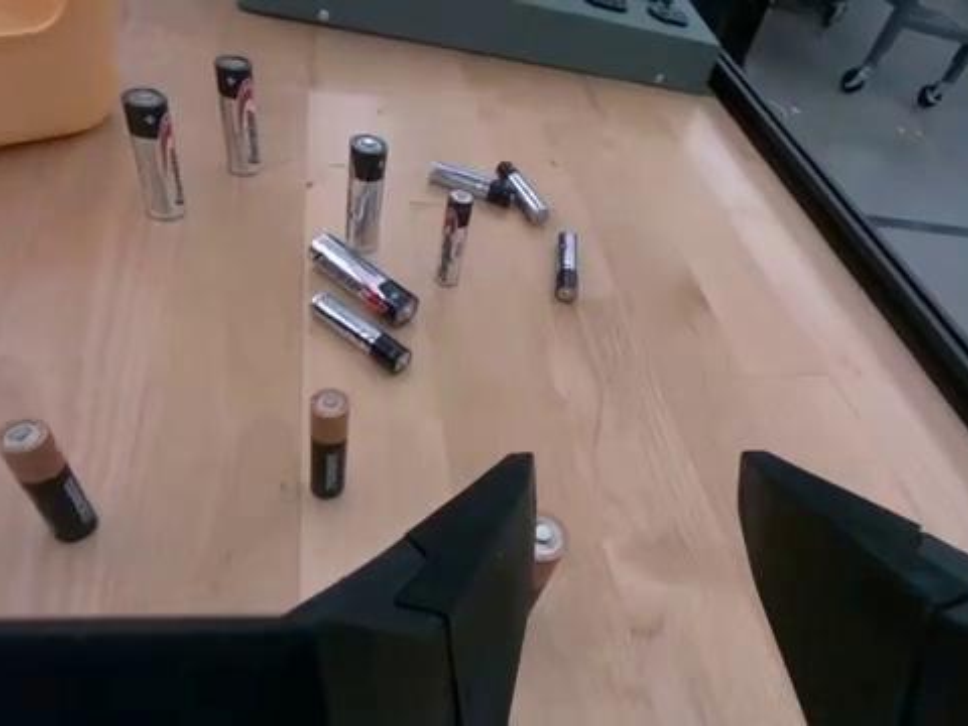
- Toward the copper-topped dark battery located at (331, 404): must the brown battery located at (551, 533) shift left or right in the frame?
= left
- which way does the copper-topped dark battery located at (331, 404) move in the image to get to the brown battery located at (551, 533), up or down?
= down
